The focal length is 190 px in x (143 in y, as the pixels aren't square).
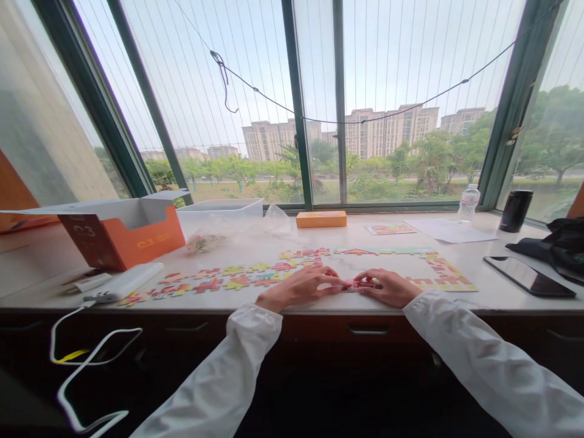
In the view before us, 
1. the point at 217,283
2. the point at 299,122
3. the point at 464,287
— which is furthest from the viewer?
the point at 299,122

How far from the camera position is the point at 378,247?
59.0 centimetres

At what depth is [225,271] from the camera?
58.1 centimetres

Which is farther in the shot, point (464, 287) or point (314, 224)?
point (314, 224)

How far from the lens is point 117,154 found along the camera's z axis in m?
1.153

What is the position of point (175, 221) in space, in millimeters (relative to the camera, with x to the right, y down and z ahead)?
(-390, 11, 765)

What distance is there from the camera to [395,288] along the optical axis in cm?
33.9

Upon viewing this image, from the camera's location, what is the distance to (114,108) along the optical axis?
3.467ft

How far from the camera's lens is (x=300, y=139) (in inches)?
35.22

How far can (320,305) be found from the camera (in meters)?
0.379

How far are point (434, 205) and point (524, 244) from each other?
553 millimetres

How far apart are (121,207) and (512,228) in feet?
4.690

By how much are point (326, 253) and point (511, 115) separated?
1.149m

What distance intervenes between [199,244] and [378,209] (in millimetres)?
870

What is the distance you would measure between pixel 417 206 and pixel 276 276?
89.2 centimetres

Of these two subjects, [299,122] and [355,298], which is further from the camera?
[299,122]

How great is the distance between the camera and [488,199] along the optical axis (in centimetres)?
85.0

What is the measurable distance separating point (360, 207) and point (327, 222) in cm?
32.7

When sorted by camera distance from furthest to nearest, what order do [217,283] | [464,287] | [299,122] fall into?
[299,122]
[217,283]
[464,287]

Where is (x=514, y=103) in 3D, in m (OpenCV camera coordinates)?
(0.957, -0.672, 0.642)

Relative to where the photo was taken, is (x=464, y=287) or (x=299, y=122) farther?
(x=299, y=122)

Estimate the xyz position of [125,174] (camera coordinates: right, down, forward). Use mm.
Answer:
(-857, -319, 1215)

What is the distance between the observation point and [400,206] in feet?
3.226
